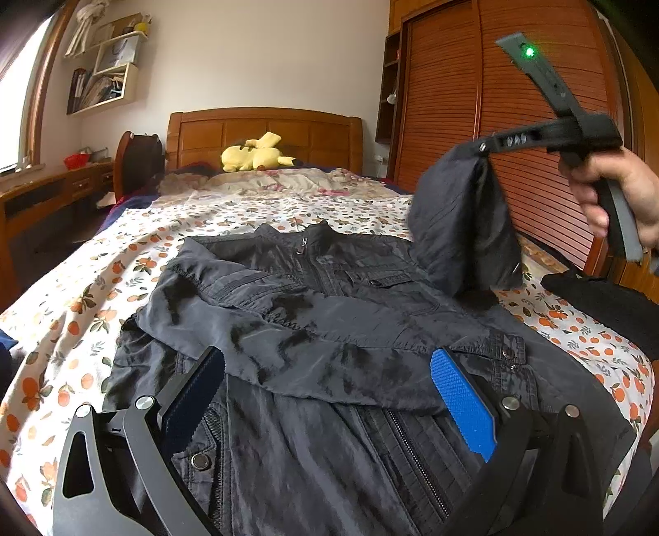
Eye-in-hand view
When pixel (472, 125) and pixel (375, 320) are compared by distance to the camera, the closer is pixel (375, 320).
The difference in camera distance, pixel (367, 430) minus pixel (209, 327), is -80 mm.
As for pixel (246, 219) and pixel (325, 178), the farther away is pixel (325, 178).
